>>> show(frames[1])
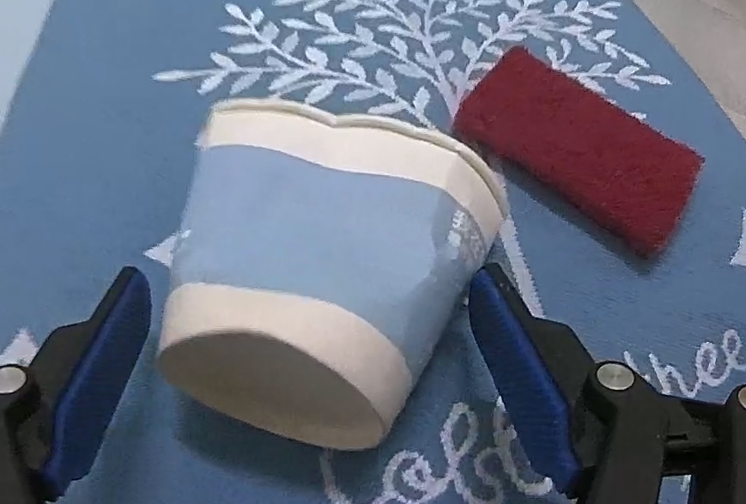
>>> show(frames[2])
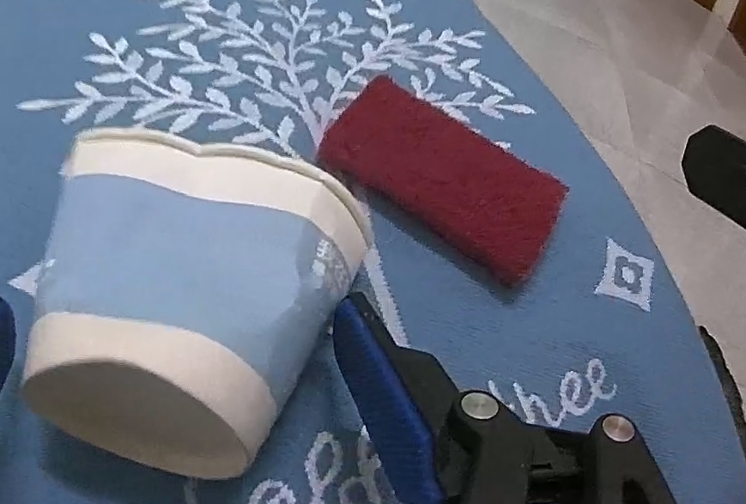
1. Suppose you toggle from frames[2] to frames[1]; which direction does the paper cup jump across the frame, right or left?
right
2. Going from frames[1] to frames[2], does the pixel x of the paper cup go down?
yes
